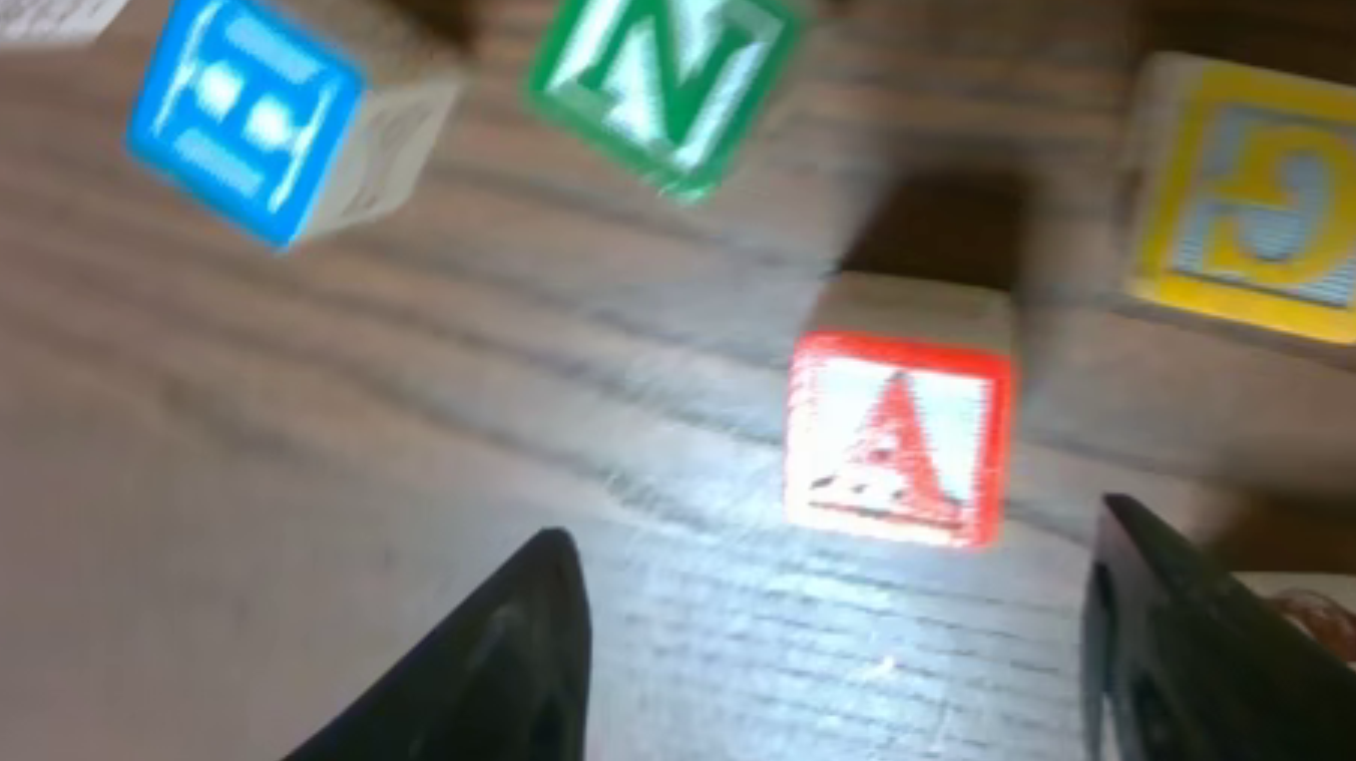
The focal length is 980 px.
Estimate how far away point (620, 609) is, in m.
0.183
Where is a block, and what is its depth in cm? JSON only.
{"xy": [1294, 160], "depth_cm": 11.5}
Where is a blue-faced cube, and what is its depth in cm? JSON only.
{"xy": [299, 85], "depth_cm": 13.5}
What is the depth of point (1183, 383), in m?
0.155
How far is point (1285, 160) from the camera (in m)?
0.115
